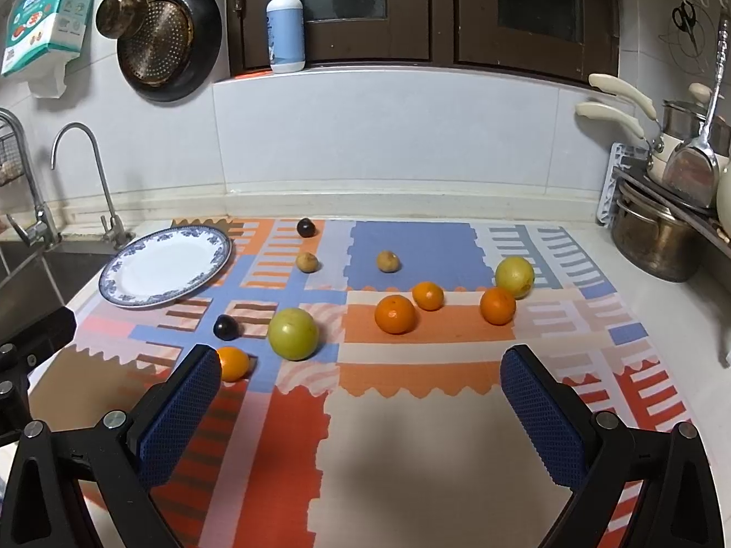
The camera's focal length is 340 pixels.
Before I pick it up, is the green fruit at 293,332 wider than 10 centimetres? No
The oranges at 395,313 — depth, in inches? 12.7 inches
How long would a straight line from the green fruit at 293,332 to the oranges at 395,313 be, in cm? 9.9 centimetres
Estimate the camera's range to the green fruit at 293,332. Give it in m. 0.290 metres
